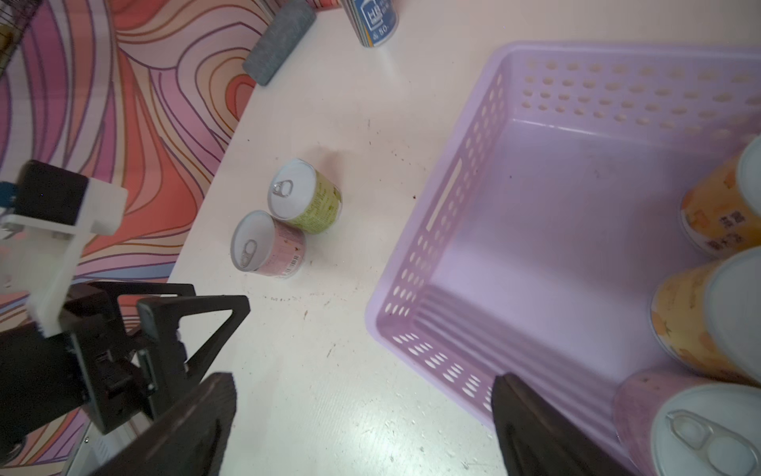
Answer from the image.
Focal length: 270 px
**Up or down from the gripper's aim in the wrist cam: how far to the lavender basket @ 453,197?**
Up by 0.7cm

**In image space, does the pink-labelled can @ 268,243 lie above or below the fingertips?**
Above

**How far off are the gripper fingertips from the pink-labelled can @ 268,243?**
About 26.4cm

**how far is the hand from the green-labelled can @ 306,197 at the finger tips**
About 25.1cm

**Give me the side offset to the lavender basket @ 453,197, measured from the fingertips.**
Right by 7.9cm

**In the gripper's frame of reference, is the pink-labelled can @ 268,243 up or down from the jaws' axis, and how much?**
Down by 6.4cm

